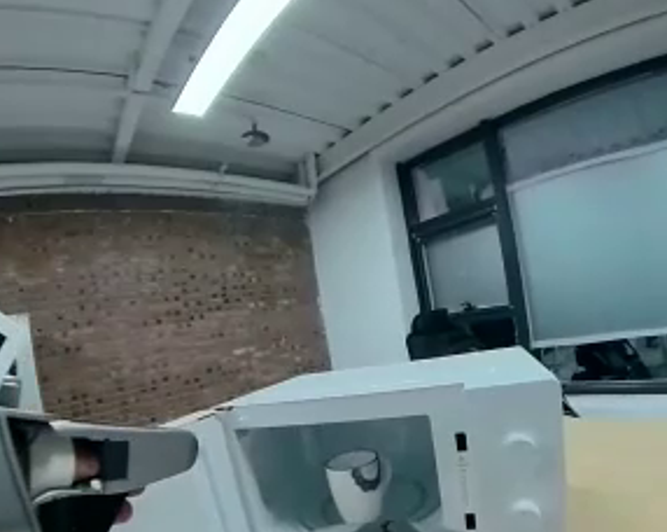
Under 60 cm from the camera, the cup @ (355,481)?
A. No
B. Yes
B. Yes
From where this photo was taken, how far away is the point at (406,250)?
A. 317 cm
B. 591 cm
A. 317 cm
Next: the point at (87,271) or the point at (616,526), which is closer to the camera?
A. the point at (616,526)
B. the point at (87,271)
A. the point at (616,526)
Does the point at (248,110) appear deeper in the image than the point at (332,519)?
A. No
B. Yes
B. Yes
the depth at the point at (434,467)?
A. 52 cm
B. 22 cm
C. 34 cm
A. 52 cm
